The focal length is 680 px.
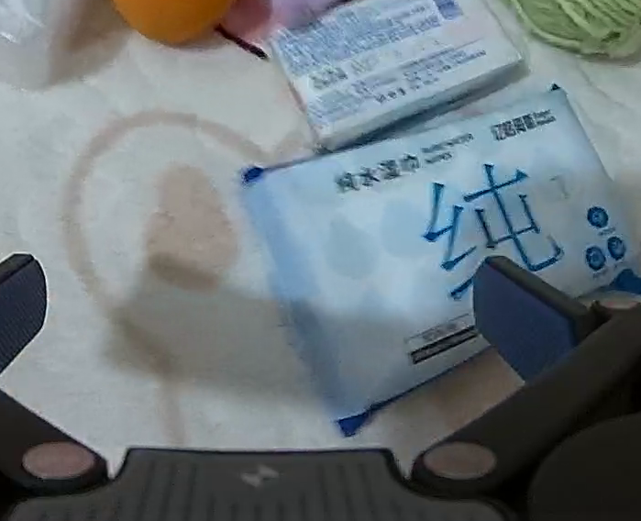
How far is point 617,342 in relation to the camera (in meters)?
0.09

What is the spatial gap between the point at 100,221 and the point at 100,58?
0.06 metres

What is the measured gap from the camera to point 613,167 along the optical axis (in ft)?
0.84

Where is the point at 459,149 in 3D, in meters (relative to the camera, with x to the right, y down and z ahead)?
(0.047, -0.036, 0.222)

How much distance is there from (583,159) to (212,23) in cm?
14.1

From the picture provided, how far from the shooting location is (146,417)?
0.20m

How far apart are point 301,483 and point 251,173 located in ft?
0.52

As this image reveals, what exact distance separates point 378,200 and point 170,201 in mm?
65

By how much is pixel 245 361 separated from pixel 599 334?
0.14m

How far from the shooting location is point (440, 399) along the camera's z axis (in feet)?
0.72

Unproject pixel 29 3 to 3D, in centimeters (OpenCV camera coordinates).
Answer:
(-9.1, -7.8, 18.8)

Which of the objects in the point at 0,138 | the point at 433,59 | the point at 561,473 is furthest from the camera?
the point at 433,59

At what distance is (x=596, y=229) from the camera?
227 millimetres

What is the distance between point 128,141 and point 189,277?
0.05 metres

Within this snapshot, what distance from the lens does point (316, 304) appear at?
0.20m

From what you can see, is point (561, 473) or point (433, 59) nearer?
point (561, 473)

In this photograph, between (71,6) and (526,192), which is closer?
(71,6)

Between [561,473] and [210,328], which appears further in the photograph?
[210,328]

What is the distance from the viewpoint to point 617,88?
0.26 meters

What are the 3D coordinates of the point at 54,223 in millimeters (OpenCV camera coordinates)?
(-82, -9, 200)

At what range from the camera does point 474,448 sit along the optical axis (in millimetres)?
70

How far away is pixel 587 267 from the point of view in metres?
0.22

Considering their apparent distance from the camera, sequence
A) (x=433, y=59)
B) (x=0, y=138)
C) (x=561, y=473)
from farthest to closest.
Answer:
(x=433, y=59) > (x=0, y=138) > (x=561, y=473)
